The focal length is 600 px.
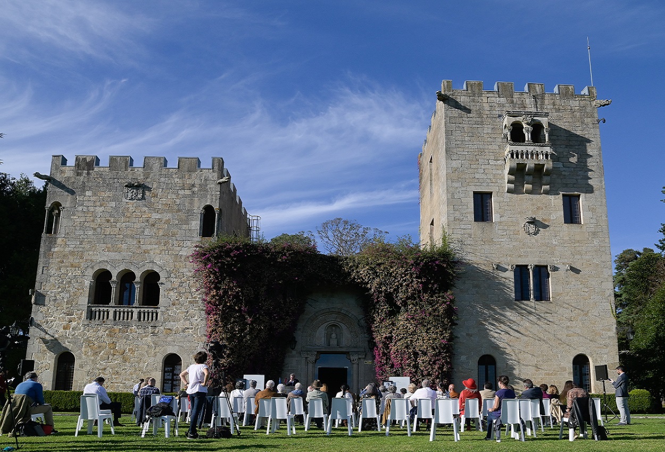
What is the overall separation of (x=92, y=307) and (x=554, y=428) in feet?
51.6

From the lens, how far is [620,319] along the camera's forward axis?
115 ft

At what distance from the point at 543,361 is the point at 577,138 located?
28.5 ft

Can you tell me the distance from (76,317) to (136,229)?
3.74 metres

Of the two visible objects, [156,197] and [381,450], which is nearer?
[381,450]

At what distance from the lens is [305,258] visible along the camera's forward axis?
71.8 feet

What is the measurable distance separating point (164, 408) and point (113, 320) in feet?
35.1

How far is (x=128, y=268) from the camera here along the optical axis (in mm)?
21719

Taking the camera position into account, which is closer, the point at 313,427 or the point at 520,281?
the point at 313,427

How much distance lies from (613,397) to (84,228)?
19887 mm

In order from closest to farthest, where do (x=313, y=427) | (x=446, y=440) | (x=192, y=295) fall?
(x=446, y=440), (x=313, y=427), (x=192, y=295)

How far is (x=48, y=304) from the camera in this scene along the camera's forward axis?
2133 centimetres

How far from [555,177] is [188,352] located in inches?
591

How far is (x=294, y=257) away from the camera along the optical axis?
21.8 metres

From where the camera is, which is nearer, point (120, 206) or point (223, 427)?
point (223, 427)

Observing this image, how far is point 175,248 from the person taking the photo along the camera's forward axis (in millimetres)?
21906

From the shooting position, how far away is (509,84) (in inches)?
929

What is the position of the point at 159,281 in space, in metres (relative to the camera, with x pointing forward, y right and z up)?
(21.59, -6.26, -2.00)

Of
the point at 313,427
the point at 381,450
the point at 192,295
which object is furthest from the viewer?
the point at 192,295

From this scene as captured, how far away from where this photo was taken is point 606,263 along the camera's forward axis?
71.8 feet

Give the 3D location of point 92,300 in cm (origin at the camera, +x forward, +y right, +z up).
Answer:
(2155, -869, -271)

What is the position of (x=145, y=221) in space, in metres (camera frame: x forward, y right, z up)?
(22.14, -6.95, 0.17)

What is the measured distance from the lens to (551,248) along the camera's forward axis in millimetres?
22000
